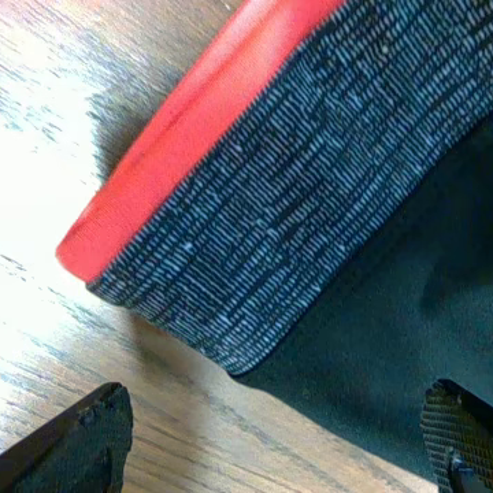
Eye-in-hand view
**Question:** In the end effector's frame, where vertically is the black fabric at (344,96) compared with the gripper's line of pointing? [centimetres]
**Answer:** up by 6.2

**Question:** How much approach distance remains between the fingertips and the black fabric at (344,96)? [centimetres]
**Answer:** 1.0

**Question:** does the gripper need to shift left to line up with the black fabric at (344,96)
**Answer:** no

